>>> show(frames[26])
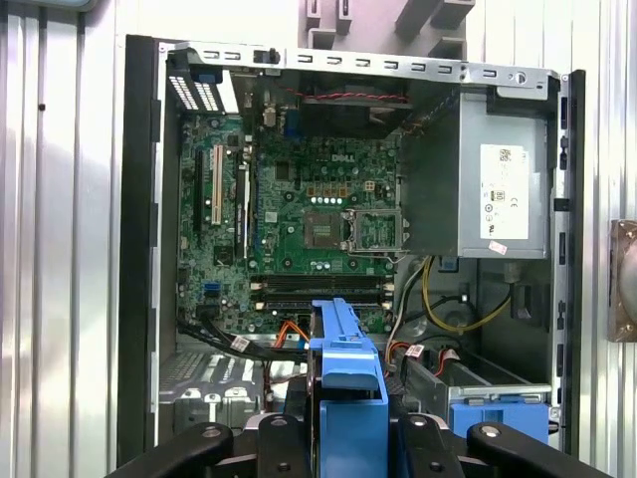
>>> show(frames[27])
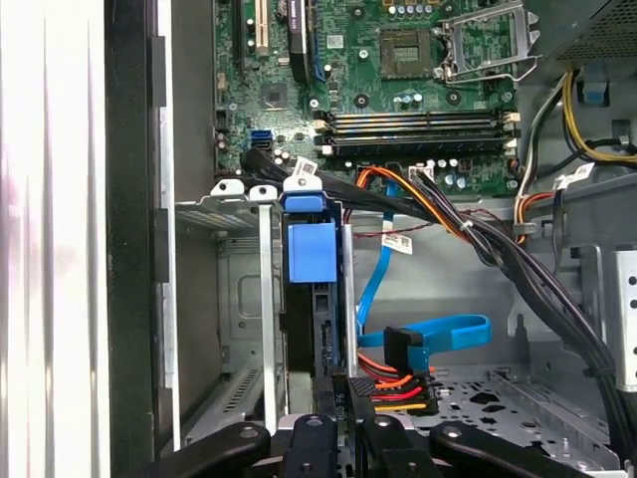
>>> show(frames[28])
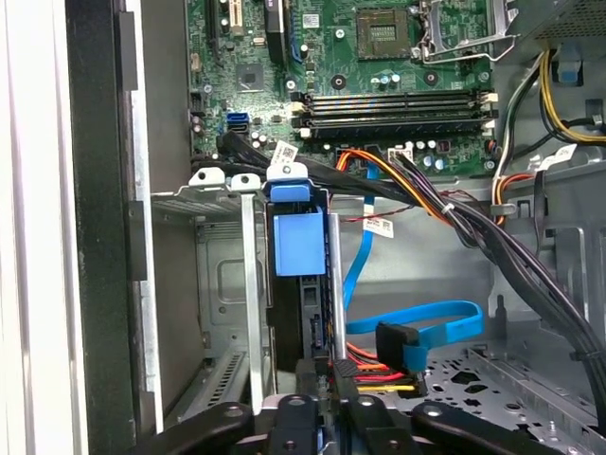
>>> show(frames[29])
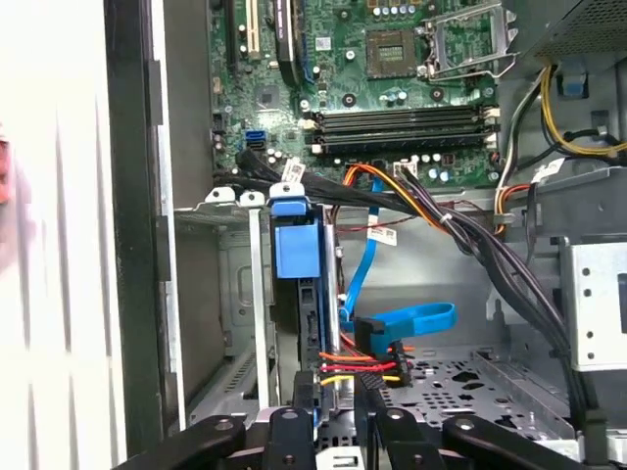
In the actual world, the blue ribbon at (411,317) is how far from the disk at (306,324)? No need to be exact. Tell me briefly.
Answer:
Around 0.06 m.
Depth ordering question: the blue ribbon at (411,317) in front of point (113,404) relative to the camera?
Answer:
yep
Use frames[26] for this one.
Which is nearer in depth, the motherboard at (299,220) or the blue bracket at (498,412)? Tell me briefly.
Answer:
The blue bracket, by the look of it.
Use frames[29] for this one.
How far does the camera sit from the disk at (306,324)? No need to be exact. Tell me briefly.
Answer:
Depth: 0.20 m.
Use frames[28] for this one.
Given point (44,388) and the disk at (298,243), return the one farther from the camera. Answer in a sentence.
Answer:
Point (44,388) is more distant.
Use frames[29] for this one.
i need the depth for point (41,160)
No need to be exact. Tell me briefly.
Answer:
Close to 0.37 m.
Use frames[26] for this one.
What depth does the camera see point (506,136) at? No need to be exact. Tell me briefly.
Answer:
Roughly 0.33 m from the viewpoint.
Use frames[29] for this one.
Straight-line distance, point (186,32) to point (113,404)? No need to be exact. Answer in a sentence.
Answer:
It comes to 0.33 m.
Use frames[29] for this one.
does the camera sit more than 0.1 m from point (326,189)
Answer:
yep
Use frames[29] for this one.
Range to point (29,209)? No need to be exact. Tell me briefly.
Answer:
Depth: 0.37 m.
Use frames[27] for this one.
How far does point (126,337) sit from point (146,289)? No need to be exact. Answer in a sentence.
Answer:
It comes to 0.02 m.
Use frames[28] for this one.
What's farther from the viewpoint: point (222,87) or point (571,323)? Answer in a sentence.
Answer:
The more distant is point (222,87).
